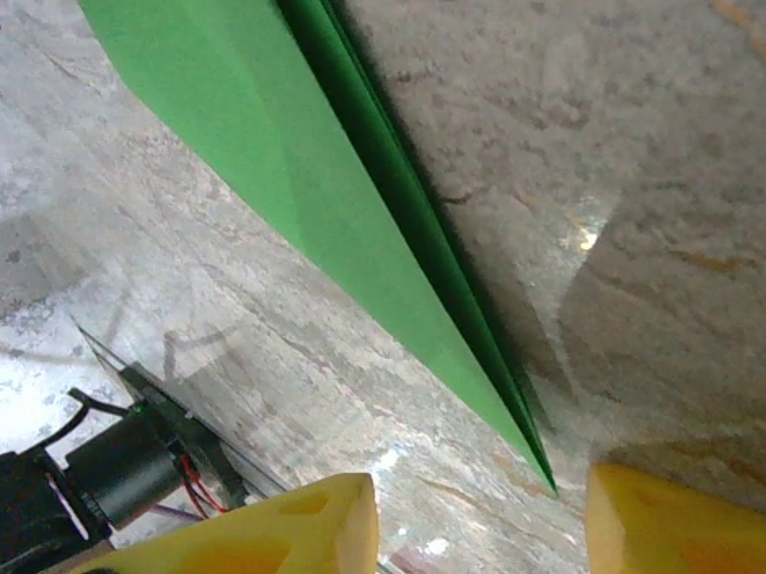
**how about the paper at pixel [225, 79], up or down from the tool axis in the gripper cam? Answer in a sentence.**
I'd say up.

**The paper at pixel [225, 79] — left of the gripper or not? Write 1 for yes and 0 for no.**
1

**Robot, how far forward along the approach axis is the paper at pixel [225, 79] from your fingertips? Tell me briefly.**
4.4 centimeters from the fingertips.

